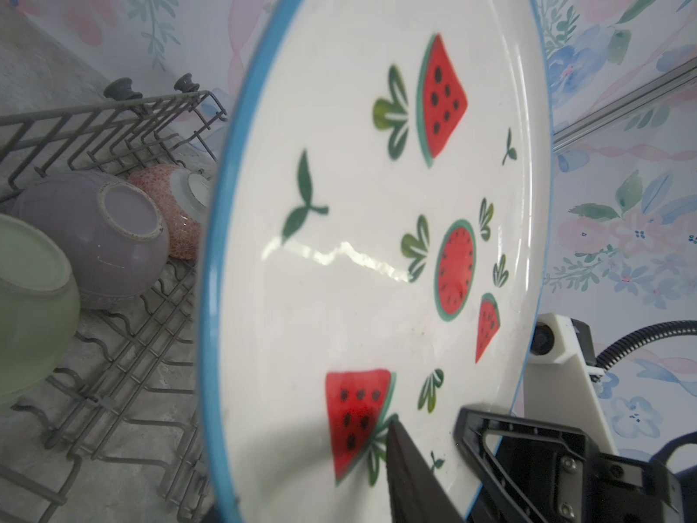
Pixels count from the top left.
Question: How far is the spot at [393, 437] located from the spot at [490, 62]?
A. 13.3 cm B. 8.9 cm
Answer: A. 13.3 cm

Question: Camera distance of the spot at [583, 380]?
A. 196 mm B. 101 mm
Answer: A. 196 mm

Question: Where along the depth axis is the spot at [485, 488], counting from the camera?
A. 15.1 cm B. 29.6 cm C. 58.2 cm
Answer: A. 15.1 cm

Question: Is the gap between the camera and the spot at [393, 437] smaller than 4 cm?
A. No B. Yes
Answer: A. No

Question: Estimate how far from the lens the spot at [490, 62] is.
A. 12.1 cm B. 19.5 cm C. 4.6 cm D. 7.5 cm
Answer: A. 12.1 cm

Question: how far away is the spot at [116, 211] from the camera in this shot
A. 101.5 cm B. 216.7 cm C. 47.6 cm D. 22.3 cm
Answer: D. 22.3 cm

